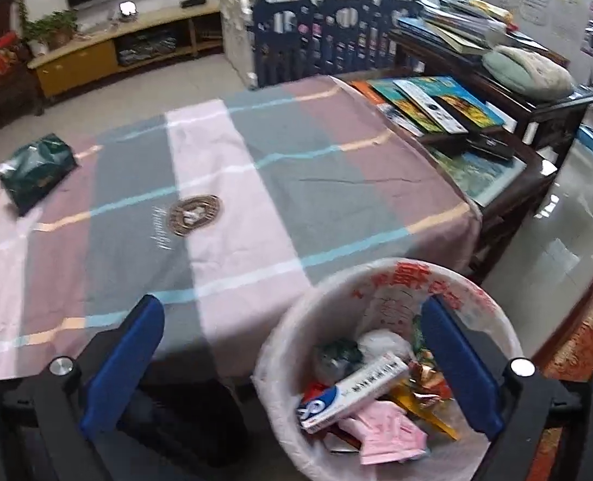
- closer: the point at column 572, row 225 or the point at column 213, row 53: The point at column 572, row 225
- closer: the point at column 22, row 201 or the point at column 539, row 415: The point at column 539, row 415
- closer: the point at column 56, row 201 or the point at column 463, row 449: The point at column 463, row 449
